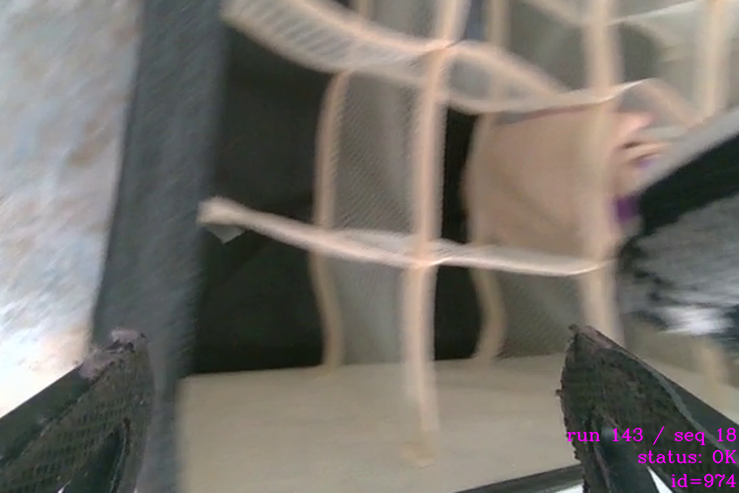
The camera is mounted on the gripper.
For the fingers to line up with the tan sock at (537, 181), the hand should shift 7.8 cm to the right.
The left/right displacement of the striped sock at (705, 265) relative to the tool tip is 7.8 cm to the right.
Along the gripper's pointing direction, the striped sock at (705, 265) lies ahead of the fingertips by 2.9 cm.
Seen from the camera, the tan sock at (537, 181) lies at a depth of 23.7 cm.
